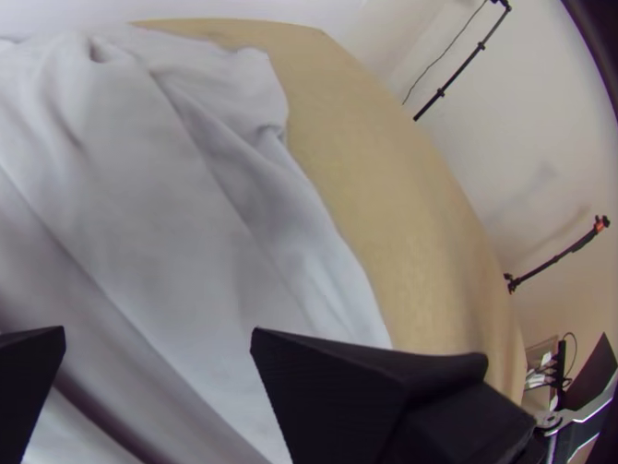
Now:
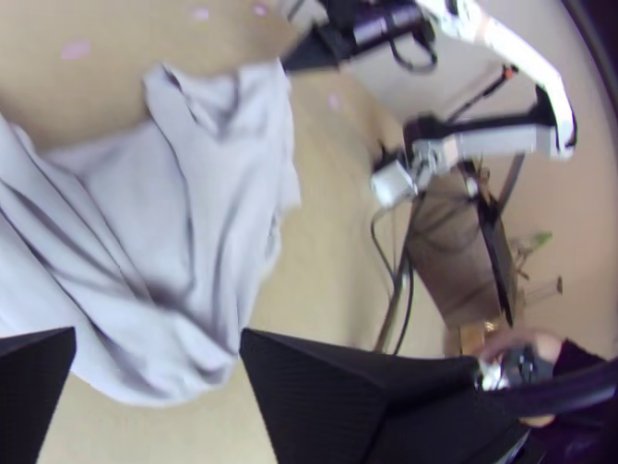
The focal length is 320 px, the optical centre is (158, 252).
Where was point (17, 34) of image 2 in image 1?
[64, 177]
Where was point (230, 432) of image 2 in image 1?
out of view
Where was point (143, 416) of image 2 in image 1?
out of view
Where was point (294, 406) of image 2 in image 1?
on the gripper
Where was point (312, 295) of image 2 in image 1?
out of view
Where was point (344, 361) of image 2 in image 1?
on the gripper
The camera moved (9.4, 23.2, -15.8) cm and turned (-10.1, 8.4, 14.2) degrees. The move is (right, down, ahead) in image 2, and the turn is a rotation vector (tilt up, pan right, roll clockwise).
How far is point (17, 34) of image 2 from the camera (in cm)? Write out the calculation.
Same point in image 1: (64, 177)
Lens distortion: too large to triangulate
Depth ≈ 31.4 cm
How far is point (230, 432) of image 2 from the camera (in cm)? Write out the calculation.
Same point in image 1: out of view, so can't triangulate
Depth ≈ 24.4 cm
